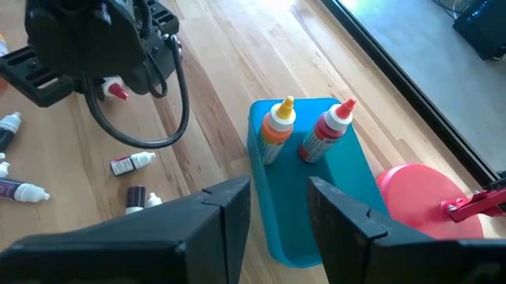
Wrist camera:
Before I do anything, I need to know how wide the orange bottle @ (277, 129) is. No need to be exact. about 0.03 meters
